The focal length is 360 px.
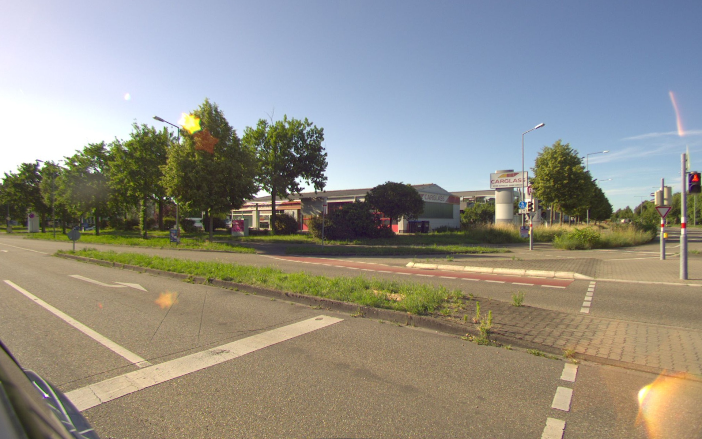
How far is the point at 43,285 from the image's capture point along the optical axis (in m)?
9.43

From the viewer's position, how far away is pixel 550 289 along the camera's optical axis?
28.8 ft

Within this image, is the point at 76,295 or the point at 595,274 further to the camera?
the point at 595,274

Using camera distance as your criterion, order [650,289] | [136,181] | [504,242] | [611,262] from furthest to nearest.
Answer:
[136,181]
[504,242]
[611,262]
[650,289]

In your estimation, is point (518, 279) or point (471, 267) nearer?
point (518, 279)

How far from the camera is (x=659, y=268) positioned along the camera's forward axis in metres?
12.4

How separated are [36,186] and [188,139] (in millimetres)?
47236

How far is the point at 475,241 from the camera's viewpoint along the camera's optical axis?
27249 millimetres

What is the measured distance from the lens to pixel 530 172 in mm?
33581

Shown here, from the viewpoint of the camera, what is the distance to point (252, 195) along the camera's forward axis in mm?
25415

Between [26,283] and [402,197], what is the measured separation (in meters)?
23.7

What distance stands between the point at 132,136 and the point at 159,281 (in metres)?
24.7

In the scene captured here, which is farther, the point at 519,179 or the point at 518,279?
the point at 519,179

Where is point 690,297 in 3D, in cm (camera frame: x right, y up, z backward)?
(722, -161, -764)

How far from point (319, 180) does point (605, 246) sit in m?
21.8

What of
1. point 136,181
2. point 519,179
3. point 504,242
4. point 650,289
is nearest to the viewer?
point 650,289

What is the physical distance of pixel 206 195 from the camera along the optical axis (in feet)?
75.9

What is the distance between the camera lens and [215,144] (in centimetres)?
2357

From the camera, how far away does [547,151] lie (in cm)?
3183

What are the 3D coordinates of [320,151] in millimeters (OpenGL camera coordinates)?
(-2309, 5871, -32866)

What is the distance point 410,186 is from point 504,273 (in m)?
19.8

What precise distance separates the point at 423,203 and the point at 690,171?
1945 centimetres

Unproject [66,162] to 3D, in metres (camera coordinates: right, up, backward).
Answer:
(-28.62, 5.60, -37.45)
